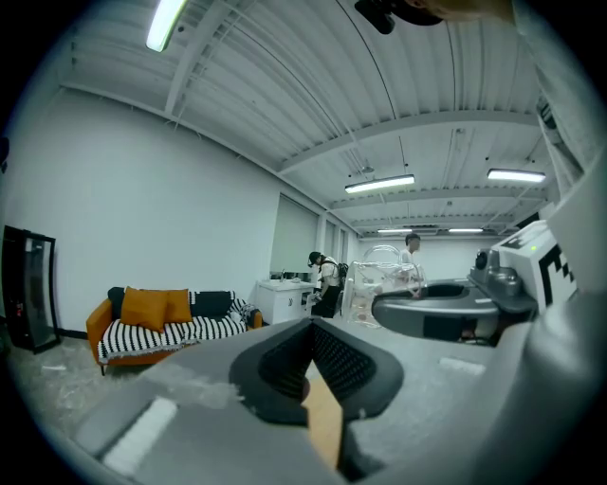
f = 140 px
Pixel x=301, y=146 — depth in m? Number only. Answer: 1.86
Distance from camera to pixel x=285, y=219 minus distance to pixel x=193, y=305: what is it in m? Number only. Answer: 1.52
From this vantage point, how far off is pixel x=233, y=158 in m? Number only. Answer: 1.83
